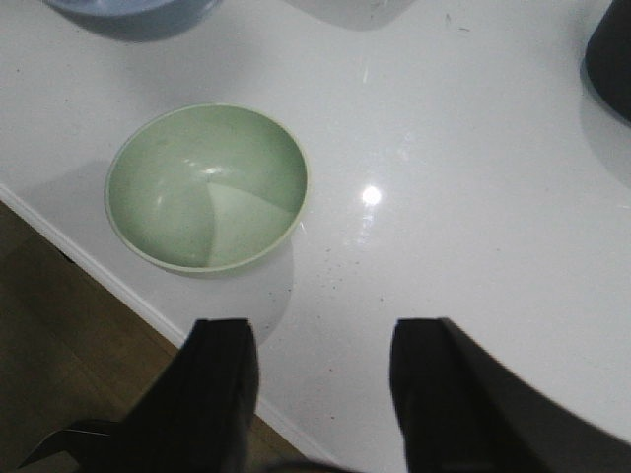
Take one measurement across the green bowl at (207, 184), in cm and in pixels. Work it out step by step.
Actual size ≈ 12.9 cm
Edges: (105, 188), (307, 188)
Size in pixels = 307 - 105 = 202 px
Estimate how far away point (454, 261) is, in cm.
36.6
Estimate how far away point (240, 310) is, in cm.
34.3
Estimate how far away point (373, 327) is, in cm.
34.1
